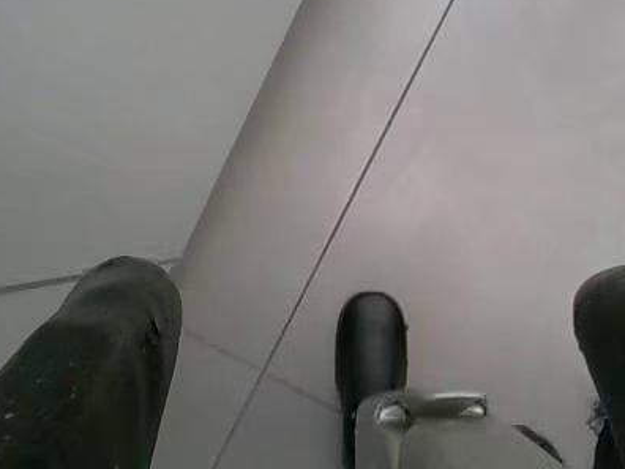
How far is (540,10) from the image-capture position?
0.618 m

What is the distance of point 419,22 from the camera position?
2.030 ft

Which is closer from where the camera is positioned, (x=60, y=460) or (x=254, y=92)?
(x=60, y=460)

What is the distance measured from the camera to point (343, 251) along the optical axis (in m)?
0.634

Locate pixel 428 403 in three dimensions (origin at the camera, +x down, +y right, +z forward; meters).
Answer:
(0.098, 0.067, 0.366)

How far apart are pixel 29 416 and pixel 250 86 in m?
0.487

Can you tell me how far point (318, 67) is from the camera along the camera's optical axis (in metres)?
0.622

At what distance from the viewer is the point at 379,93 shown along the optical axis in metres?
0.622

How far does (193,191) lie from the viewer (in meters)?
0.517

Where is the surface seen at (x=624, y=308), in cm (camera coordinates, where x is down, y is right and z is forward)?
(1.1, 4.4, 8.9)

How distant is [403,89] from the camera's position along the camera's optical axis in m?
0.623

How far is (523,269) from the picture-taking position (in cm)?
62.6

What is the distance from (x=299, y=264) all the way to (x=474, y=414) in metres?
0.314

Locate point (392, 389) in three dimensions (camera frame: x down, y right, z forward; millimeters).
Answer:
(147, 76, 605)

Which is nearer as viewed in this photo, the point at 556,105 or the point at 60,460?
the point at 60,460

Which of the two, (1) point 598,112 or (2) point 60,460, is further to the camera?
(1) point 598,112

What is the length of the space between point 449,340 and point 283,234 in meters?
0.194

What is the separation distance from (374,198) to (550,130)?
0.182 m

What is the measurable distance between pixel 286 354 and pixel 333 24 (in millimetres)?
323

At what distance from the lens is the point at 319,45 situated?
0.622 meters

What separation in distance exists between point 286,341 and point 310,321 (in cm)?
3.1
